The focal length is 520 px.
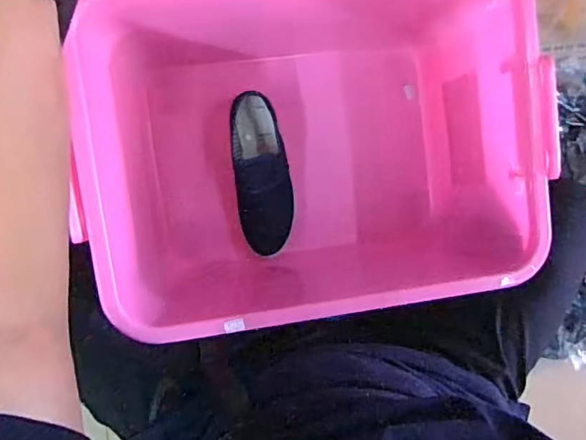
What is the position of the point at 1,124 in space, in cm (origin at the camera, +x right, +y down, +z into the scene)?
(-13.1, -4.3, 23.5)

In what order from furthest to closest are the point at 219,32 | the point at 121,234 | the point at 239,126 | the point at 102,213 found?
the point at 239,126 → the point at 219,32 → the point at 121,234 → the point at 102,213

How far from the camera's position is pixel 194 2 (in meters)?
0.686

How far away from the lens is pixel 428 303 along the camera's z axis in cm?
61.0

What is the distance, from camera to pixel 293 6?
2.530ft

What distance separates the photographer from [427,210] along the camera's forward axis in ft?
3.009

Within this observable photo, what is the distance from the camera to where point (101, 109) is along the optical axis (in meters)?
0.614

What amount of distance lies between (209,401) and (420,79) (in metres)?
0.643

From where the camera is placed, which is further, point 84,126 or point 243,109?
point 243,109

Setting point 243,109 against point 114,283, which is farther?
point 243,109

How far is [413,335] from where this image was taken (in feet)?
1.980

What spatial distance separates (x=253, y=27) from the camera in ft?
2.527

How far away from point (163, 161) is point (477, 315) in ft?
1.774

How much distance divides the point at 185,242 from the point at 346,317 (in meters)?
0.362

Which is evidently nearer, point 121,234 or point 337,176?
point 121,234

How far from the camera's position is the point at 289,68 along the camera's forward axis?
860 mm

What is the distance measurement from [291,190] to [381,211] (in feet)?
0.586

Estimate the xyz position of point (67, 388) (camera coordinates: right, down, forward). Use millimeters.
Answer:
(-108, 81, 250)

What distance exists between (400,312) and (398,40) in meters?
0.487

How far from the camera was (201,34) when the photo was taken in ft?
2.420

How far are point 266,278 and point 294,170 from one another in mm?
189

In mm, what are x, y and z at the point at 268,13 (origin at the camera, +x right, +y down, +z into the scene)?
(-36, -303, 762)

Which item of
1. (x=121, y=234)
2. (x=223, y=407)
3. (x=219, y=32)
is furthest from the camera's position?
(x=219, y=32)
